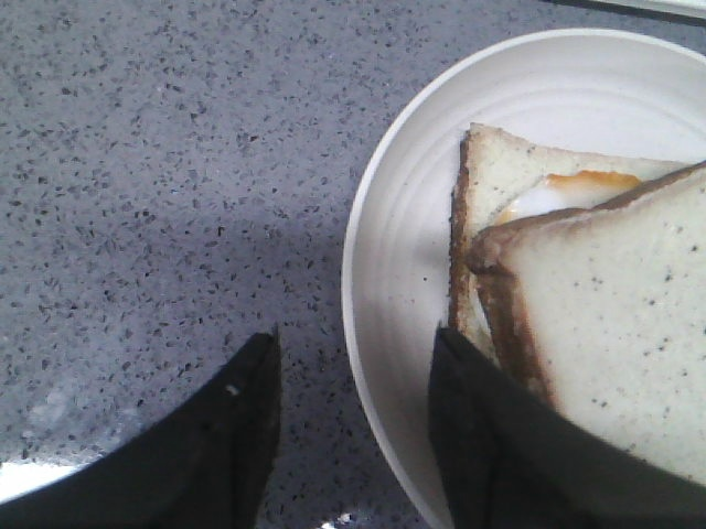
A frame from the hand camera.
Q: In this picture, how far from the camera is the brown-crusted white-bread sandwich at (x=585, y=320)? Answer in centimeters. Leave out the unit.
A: 14.3
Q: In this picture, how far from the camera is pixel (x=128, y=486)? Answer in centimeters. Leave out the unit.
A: 6.4
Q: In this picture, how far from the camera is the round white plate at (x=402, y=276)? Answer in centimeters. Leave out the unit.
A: 19.0
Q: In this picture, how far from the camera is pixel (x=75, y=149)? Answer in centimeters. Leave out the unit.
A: 18.8
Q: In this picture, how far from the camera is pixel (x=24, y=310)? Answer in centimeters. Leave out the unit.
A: 17.2
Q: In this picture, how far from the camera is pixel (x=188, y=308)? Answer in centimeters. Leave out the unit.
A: 17.9
